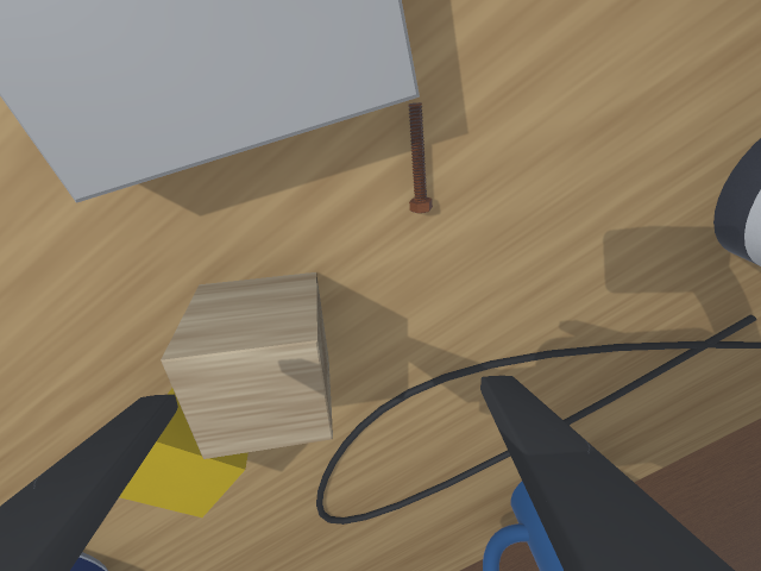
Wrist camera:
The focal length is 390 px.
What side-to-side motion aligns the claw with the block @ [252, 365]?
Left by 2.7 cm
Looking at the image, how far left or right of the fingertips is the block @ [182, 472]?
Left by 6.6 cm
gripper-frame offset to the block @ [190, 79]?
Left by 3.4 cm / up by 6.8 cm / forward by 3.5 cm
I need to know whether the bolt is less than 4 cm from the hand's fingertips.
No
